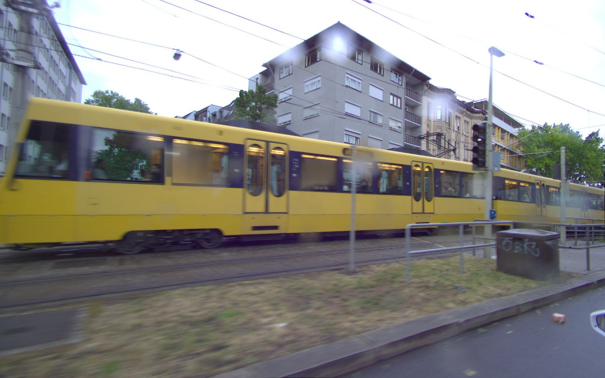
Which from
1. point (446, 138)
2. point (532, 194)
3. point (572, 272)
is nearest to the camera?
point (572, 272)

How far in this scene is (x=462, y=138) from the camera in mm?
48557

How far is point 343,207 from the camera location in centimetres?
1084

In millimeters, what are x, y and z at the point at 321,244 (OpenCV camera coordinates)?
(520, 1616, 9819)

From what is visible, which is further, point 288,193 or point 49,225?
point 288,193

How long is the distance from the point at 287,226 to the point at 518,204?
15040 millimetres

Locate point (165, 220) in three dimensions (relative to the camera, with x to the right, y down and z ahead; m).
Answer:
(-3.49, 0.69, 7.79)

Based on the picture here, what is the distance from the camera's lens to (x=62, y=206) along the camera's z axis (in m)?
6.71

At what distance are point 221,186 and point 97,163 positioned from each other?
2904 millimetres

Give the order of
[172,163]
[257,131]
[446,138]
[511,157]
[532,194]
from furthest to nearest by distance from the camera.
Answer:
1. [511,157]
2. [446,138]
3. [532,194]
4. [257,131]
5. [172,163]

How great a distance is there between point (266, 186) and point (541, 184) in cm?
1927

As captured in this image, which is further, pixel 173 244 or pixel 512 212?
pixel 512 212

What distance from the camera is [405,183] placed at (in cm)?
1262

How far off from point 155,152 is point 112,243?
336 cm

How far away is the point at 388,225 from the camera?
12048 mm

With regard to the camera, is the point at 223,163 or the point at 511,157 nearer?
the point at 223,163

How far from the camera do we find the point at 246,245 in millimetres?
9153

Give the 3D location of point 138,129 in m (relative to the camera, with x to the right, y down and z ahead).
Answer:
(-4.03, -1.44, 7.53)

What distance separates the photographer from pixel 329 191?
34.5ft

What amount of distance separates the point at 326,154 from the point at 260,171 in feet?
8.97

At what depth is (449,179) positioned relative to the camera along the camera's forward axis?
17.3m

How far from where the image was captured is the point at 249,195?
9006 millimetres

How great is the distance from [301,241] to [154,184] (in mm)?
4642
